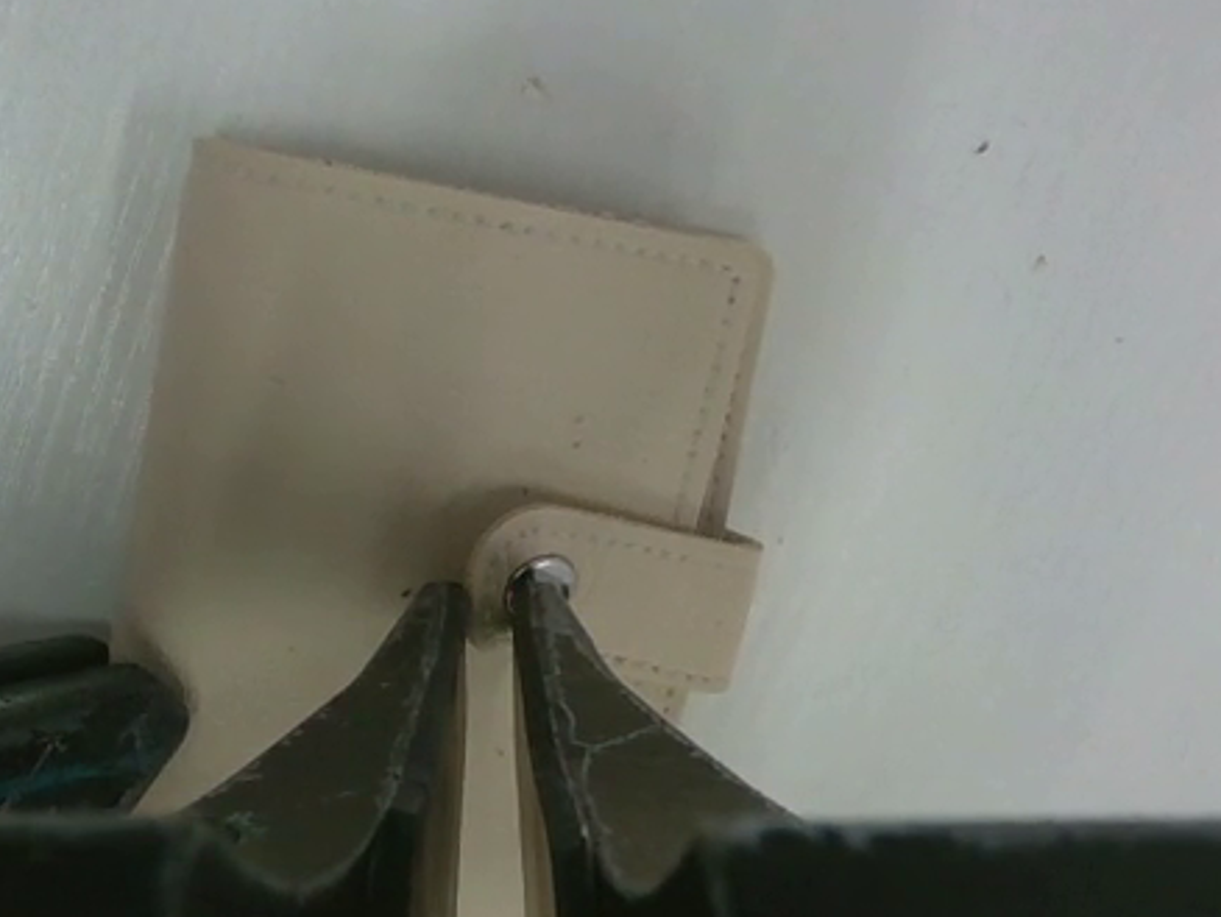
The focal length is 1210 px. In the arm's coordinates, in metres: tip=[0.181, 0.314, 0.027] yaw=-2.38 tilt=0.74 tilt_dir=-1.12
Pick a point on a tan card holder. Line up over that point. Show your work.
Tan card holder: pixel (450, 386)
Going straight down, the gripper lands at: (477, 592)
Gap right in the picture ≈ -0.003 m
Gap up in the picture ≈ 0.026 m
Picture right, in the arm's axes = (cos(yaw), sin(yaw)) = (cos(-2.38), sin(-2.38)) = (-0.724, -0.690)
Picture up, in the arm's axes = (-sin(yaw), cos(yaw)) = (0.690, -0.724)
Move = gap right × picture right + gap up × picture up = -0.003 × (-0.724, -0.690) + 0.026 × (0.690, -0.724) = (0.020, -0.017) m
Target = tip + move = (0.181, 0.314) + (0.020, -0.017) = (0.201, 0.297) m
Distance to move = √(0.020² + (-0.017)²) = 0.026 m
Lined up before moving (within 0.02 m)? 0.026 ≥ 0.02, so no
